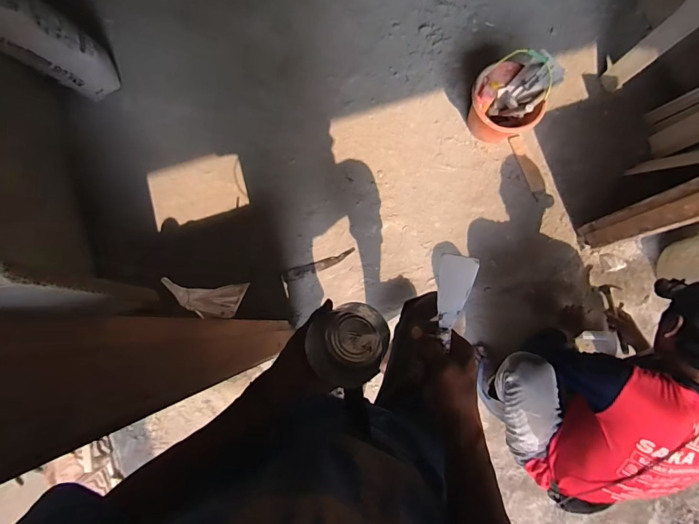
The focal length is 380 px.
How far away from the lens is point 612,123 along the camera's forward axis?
158.5 centimetres

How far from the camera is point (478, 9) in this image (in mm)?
1717

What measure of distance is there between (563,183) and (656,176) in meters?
0.304

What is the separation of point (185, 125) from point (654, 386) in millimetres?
1907

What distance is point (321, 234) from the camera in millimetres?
1547

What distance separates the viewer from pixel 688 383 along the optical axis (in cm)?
89.8

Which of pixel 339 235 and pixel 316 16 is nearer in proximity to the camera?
pixel 339 235

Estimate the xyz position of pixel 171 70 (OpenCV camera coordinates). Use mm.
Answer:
(-776, -837, 1642)

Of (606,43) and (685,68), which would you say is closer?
(685,68)

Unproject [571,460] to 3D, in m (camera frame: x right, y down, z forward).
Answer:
(0.642, 0.574, 1.085)

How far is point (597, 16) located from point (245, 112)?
1634 millimetres

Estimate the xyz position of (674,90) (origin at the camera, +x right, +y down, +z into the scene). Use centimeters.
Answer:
(123.3, -65.2, 142.4)

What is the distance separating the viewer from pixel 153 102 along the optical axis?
64.98 inches

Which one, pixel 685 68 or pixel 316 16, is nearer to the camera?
pixel 685 68

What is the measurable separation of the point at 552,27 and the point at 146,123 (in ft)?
6.083

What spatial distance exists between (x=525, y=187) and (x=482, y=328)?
611mm

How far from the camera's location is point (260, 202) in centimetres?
156.4

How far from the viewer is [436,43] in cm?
166.7

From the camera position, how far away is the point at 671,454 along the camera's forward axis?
2.909 feet

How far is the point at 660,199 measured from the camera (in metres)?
1.101

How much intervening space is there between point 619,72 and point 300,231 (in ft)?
4.919
